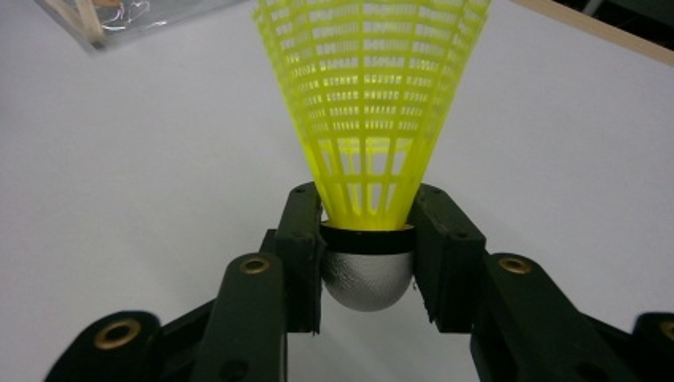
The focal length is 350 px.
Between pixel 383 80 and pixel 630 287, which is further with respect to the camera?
pixel 630 287

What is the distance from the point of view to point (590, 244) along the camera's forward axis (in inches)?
7.17

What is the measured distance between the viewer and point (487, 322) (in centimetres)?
6.7

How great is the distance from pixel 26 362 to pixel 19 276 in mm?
39

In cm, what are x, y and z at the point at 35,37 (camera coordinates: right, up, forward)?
(-22.0, 11.2, 25.2)

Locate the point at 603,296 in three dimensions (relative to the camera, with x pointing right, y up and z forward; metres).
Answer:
(0.128, -0.051, 0.165)

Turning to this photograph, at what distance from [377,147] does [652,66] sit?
352mm

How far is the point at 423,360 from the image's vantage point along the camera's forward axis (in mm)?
142

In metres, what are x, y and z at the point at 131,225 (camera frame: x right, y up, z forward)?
(-0.101, -0.017, 0.168)

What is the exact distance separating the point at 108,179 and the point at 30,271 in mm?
54

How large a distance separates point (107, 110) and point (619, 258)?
0.30 meters

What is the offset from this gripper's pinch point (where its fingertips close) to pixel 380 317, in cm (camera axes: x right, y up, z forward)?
(1.1, -4.9, 3.9)

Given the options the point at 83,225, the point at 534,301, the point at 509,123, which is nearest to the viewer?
the point at 534,301

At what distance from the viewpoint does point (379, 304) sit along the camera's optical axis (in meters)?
0.08

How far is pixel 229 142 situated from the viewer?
0.673 ft

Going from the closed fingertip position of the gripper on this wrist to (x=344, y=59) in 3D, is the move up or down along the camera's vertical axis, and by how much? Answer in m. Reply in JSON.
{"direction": "up", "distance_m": 0.030}

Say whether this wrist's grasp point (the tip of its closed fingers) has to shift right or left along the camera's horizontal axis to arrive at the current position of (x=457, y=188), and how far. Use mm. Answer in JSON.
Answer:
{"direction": "right", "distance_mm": 60}

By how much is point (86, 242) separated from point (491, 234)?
0.20 metres

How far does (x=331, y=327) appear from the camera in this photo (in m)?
0.15

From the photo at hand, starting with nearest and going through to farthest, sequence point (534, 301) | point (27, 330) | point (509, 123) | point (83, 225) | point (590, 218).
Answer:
point (534, 301), point (27, 330), point (83, 225), point (590, 218), point (509, 123)

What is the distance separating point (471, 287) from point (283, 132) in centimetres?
16.2

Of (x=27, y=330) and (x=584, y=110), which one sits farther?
(x=584, y=110)

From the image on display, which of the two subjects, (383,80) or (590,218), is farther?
(590,218)

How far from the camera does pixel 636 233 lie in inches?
7.44

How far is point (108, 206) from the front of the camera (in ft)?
0.57

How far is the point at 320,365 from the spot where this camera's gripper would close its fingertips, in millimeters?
71

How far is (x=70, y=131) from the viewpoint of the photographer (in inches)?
7.92
